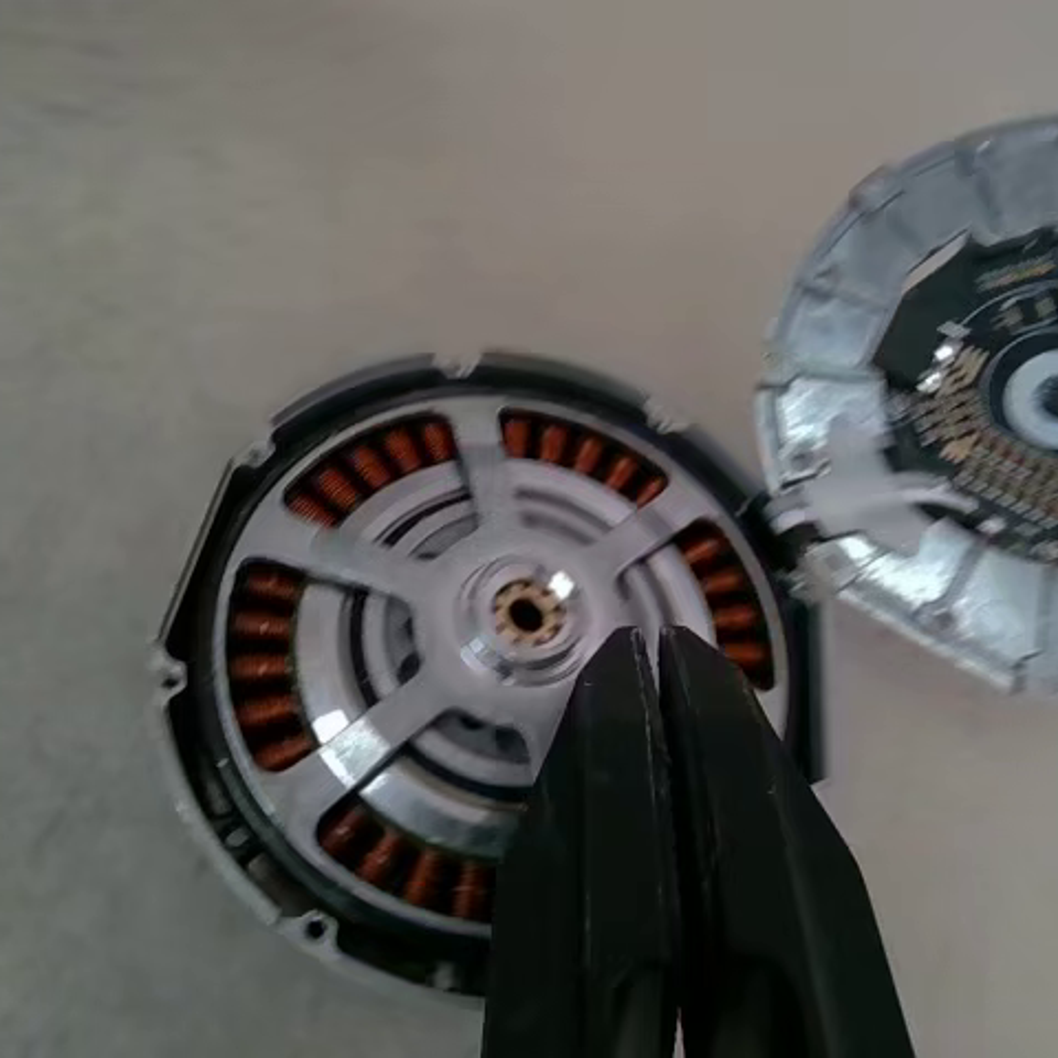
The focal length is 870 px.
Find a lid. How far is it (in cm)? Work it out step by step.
Pixel: (1015, 430)
Opposite edges: (1013, 124), (1013, 688)
Size in pixels = 688 - 124 = 564 px
Real size: about 8.5 cm
Distance from the camera = focal length * real size / size in pixels = 870 * 8.5 / 564 = 13.1 cm
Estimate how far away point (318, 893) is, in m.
0.091
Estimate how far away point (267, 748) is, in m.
0.095
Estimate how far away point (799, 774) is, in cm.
7.3
